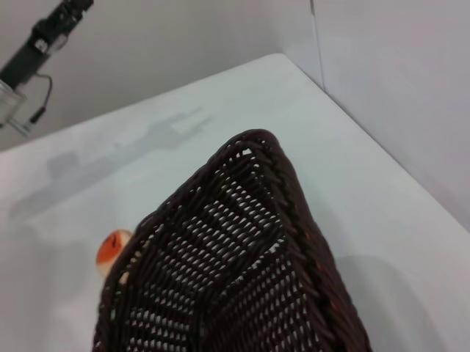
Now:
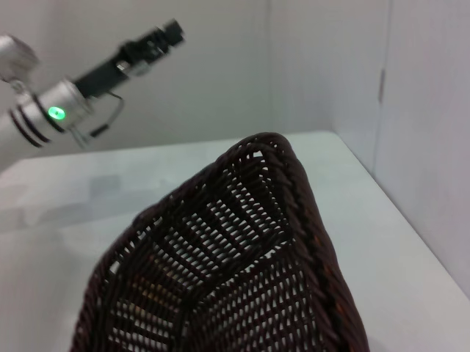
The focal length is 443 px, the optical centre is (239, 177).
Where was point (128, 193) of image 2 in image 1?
[89, 168]
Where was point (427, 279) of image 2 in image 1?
[388, 183]
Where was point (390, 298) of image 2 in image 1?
[356, 210]
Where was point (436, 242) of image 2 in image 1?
[392, 145]
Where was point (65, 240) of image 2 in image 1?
[38, 231]
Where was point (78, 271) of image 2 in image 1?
[59, 259]
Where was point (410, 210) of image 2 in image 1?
[363, 118]
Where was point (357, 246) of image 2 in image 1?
[319, 167]
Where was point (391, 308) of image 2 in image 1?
[359, 219]
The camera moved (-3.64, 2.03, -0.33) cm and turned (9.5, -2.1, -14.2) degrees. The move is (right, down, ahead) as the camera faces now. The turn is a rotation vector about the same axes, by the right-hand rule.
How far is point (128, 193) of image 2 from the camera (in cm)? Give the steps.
Match in image 1: (89, 168)
Lens distortion: small
Corrected for the turn = (89, 168) rotated by (-9.5, 2.1, 14.2) degrees = (104, 206)
Shift in x = 104 - 128 = -24 px
Pixels from centre = 104 - 239 = -135 px
Depth = (focal length * move right - pixels from centre * move ahead) / shift = (443 * (-3.64) - (-135) * (-0.33)) / (-24) = (-1612.52 - 44.55) / (-24) = -1657.07 / (-24) = 69.0 cm
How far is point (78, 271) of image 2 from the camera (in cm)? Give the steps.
Match in image 1: (59, 259)
Lens distortion: small
Corrected for the turn = (59, 259) rotated by (-9.5, 2.1, 14.2) degrees = (47, 289)
Shift in x = 47 - 78 = -31 px
Pixels from centre = 47 - 239 = -192 px
Depth = (focal length * move right - pixels from centre * move ahead) / shift = (443 * (-3.64) - (-192) * (-0.33)) / (-31) = (-1612.52 - 63.36) / (-31) = -1675.88 / (-31) = 54.1 cm
